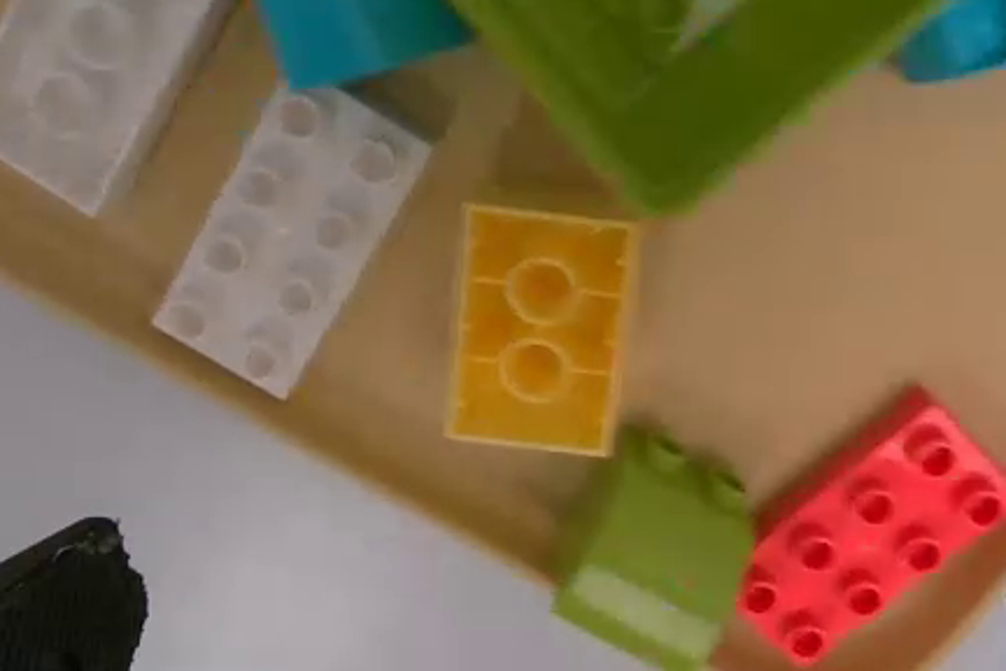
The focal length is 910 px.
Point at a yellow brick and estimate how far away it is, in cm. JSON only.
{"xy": [539, 327], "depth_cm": 17.6}
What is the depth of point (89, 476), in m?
0.211
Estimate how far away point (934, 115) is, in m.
0.182
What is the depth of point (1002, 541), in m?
0.203
